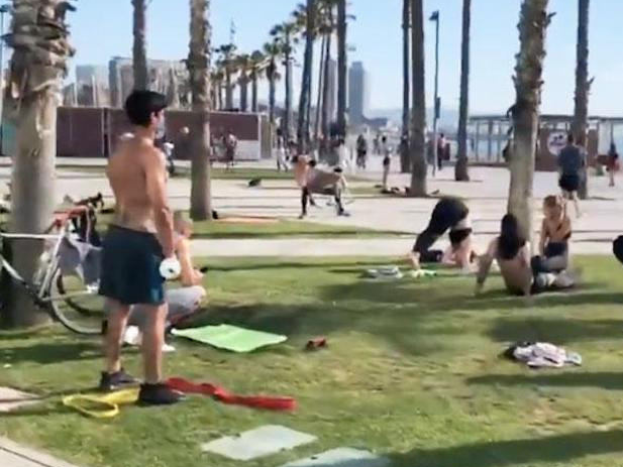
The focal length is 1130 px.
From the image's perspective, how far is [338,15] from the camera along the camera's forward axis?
139ft

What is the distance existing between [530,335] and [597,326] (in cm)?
73

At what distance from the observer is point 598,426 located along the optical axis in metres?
6.14

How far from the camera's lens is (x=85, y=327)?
8372 mm

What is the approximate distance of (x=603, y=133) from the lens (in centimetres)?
4409

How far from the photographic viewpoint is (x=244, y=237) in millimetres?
15642

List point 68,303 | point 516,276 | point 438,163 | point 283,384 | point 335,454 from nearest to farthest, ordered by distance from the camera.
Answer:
point 335,454
point 283,384
point 68,303
point 516,276
point 438,163

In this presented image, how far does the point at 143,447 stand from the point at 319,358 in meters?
2.25

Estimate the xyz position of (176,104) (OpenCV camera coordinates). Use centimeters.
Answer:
(-668, -641, 5627)

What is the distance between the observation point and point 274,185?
100 ft

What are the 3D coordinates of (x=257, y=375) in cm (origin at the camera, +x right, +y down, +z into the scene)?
(-34, 90, 720)

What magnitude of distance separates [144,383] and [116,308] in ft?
1.53

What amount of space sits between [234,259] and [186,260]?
4.05m

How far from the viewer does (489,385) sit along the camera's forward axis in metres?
6.97

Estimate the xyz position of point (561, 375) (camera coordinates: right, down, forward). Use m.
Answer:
(1.63, 0.93, 7.26)

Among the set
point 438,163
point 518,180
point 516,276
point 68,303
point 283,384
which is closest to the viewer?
point 283,384

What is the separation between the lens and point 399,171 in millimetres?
43647

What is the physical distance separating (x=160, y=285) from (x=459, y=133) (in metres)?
34.6

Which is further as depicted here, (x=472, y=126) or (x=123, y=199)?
(x=472, y=126)

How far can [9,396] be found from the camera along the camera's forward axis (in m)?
6.61

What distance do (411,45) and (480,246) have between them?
53.8 feet

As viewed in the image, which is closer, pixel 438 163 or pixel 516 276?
pixel 516 276

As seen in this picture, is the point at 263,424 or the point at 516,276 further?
the point at 516,276
